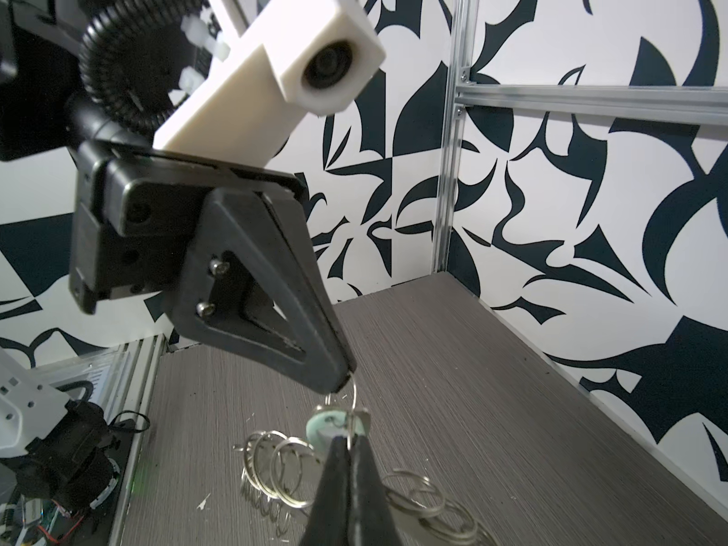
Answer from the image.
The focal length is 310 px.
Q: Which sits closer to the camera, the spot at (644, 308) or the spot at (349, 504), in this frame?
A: the spot at (349, 504)
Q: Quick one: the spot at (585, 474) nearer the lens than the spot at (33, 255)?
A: yep
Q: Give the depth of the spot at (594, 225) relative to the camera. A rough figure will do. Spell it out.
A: fifty centimetres
